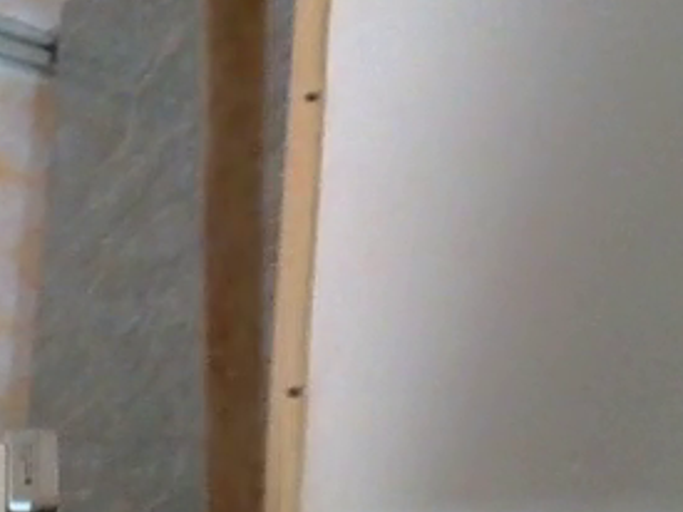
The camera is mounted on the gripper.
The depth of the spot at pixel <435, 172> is 45.1 cm.
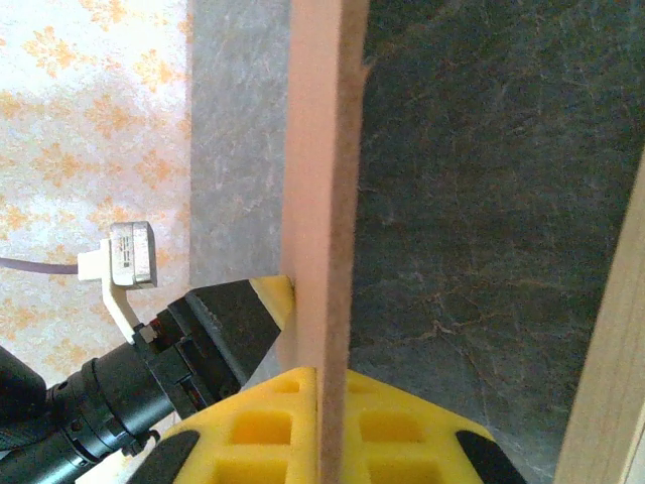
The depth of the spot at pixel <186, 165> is 62.9 cm.
